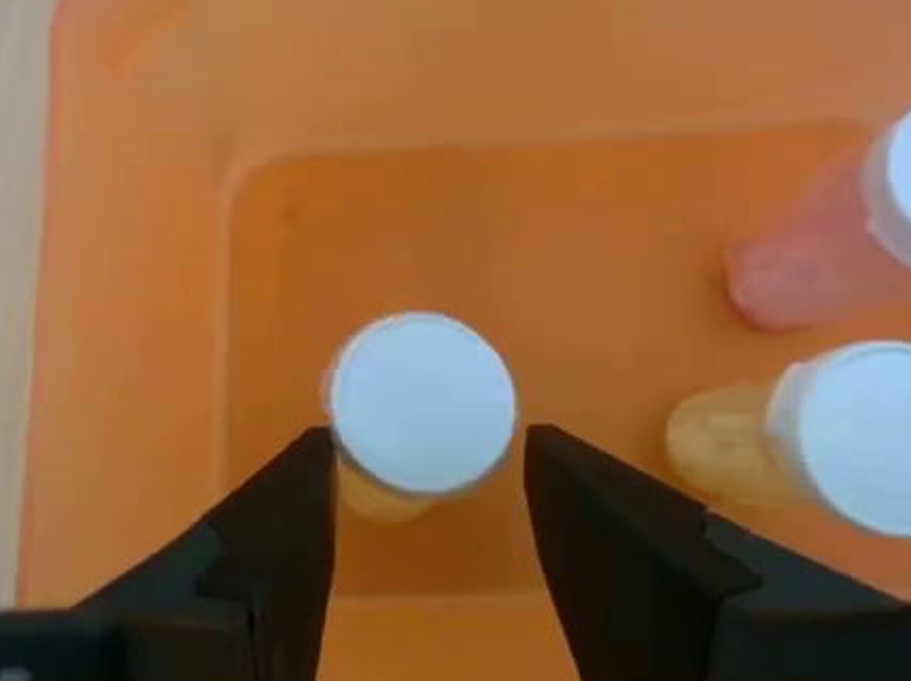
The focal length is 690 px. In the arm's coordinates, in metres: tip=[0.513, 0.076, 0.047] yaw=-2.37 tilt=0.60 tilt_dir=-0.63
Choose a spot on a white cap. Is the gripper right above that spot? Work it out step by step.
White cap: pixel (882, 418)
Going straight down, the gripper lands at: (440, 463)
Error right in the picture: about 0.059 m
Error up in the picture: about 0.004 m
Picture right, in the arm's axes = (cos(yaw), sin(yaw)) = (cos(-2.37), sin(-2.37)) = (-0.717, -0.697)
Picture up, in the arm's axes = (-sin(yaw), cos(yaw)) = (0.697, -0.717)
Move = error right * picture right + error up * picture up = 0.059 * (-0.717, -0.697) + 0.004 * (0.697, -0.717) = (-0.040, -0.044) m
Target = tip + move = (0.513, 0.076) + (-0.040, -0.044) = (0.473, 0.032) m
Distance to move = sqrt((-0.040)^2 + (-0.044)^2) = 0.059 m
Lined up (within 0.02 m)? 0.059 >= 0.02, so no
